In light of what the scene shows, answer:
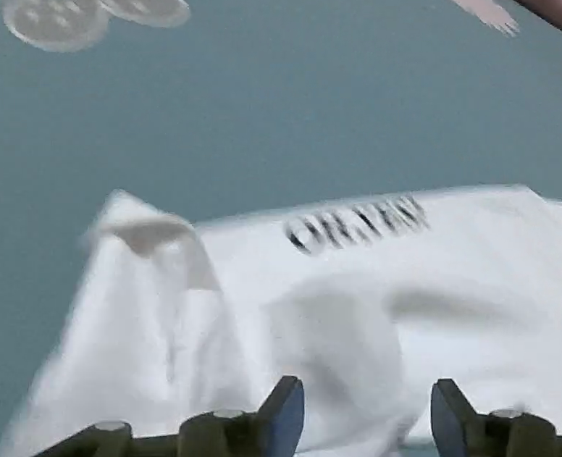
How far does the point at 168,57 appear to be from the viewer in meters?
0.29

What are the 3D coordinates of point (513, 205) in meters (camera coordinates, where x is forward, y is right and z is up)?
(0.321, 0.146, 0.016)

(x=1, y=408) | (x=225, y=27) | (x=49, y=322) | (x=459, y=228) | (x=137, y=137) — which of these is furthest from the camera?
(x=225, y=27)

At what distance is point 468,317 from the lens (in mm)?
241

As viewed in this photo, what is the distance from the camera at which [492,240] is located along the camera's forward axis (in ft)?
0.95

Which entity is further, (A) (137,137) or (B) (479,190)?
(B) (479,190)

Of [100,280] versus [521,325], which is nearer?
[100,280]

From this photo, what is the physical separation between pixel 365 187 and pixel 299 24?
0.16 meters

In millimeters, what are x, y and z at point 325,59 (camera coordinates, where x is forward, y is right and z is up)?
(355, 28, 115)

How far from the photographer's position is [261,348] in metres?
0.19

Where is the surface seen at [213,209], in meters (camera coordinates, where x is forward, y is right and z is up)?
(0.236, -0.030, 0.008)

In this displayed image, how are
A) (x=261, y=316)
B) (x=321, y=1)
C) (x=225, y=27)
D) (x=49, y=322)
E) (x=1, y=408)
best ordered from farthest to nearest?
(x=321, y=1)
(x=225, y=27)
(x=261, y=316)
(x=49, y=322)
(x=1, y=408)

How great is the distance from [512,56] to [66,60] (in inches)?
17.84

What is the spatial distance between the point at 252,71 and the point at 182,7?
0.248 feet

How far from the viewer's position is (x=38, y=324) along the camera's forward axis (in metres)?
0.17

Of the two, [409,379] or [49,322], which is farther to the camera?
[409,379]

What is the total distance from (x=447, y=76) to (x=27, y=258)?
351 millimetres

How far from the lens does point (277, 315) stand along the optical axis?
0.675ft

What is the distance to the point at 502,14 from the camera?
0.62 m

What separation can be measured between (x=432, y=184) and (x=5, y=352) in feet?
0.80

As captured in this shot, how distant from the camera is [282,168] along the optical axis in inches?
10.62

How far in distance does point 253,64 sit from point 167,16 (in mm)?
66

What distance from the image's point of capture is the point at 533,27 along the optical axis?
2.115 ft
